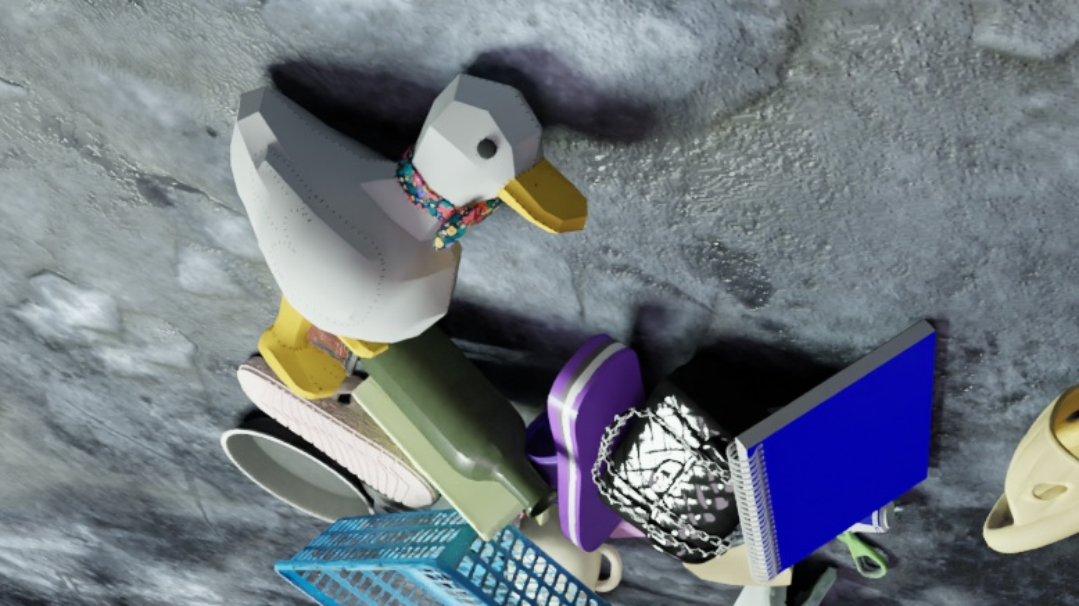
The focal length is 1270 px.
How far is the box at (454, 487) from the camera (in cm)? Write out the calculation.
Edges: (353, 394), (512, 522)
True size across the line of sight ~ 18.0 cm
Size in pixels = sqrt((512 - 353)**2 + (522 - 394)**2) = 204 px
Distance = focal length * true size / size in pixels = 1270 * 18.0 / 204 = 112.1 cm
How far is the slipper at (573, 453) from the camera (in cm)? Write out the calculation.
Edges: (594, 335), (587, 551)
True size across the line of sight ~ 18.6 cm
Size in pixels = sqrt((594 - 587)**2 + (551 - 335)**2) = 216 px
Distance = focal length * true size / size in pixels = 1270 * 18.6 / 216 = 109.4 cm
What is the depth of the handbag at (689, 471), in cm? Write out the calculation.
Edges: (626, 522), (762, 410)
True size across the line of sight ~ 14.1 cm
Size in pixels = sqrt((762 - 626)**2 + (522 - 410)**2) = 176 px
Distance = focal length * true size / size in pixels = 1270 * 14.1 / 176 = 101.7 cm
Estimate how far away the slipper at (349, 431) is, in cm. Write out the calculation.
Edges: (244, 361), (438, 498)
True size across the line of sight ~ 23.1 cm
Size in pixels = sqrt((438 - 244)**2 + (498 - 361)**2) = 237 px
Distance = focal length * true size / size in pixels = 1270 * 23.1 / 237 = 123.8 cm
